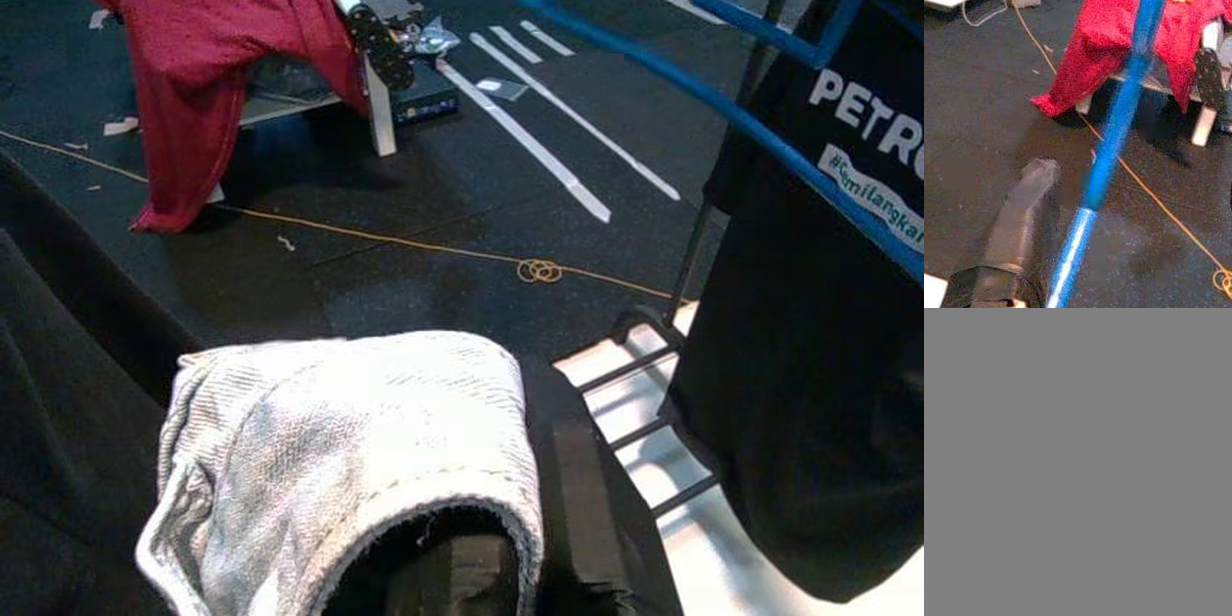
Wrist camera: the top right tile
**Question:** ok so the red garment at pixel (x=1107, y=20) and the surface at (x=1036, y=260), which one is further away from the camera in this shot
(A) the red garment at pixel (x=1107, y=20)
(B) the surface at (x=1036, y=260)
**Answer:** A

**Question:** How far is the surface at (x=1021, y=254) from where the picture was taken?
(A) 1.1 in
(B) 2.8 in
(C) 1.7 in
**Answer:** B

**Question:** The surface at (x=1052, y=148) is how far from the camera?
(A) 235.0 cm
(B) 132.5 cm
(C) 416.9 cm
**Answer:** B

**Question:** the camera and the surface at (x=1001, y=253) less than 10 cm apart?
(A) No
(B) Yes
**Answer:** B

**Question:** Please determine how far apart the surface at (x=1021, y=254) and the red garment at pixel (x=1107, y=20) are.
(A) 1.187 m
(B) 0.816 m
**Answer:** A

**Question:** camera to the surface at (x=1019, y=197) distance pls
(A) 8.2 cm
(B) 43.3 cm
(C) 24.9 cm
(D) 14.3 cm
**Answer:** A

